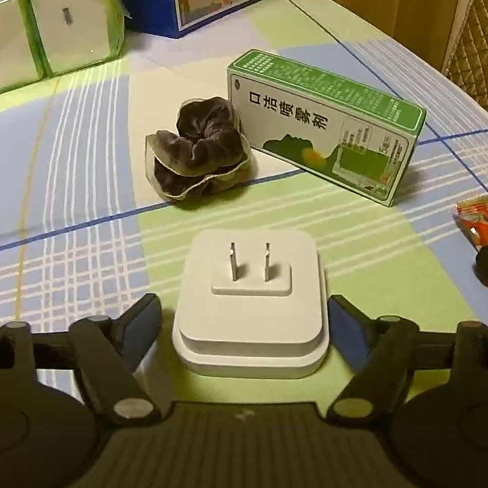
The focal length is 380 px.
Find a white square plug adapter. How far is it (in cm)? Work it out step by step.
Location: (252, 295)
Edge pixels: (177, 303), (325, 304)
Span in pixels = sqrt((325 - 177)**2 + (304 - 303)**2) = 148 px
Physical span ~ 5.6 cm
Depth = focal length * physical span / span in pixels = 380 * 5.6 / 148 = 14.4 cm
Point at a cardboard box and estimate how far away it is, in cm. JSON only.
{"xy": [336, 127], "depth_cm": 19.7}
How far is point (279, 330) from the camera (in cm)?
12.8
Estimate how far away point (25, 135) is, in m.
0.27
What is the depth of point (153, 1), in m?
0.36
